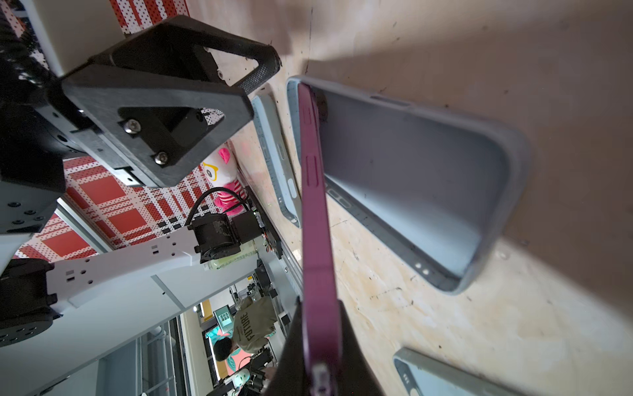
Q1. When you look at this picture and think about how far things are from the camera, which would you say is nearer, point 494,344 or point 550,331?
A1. Point 550,331.

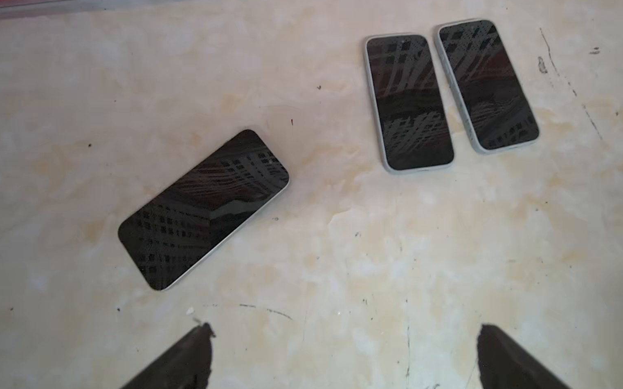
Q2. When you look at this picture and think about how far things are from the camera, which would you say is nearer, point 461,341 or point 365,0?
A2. Point 461,341.

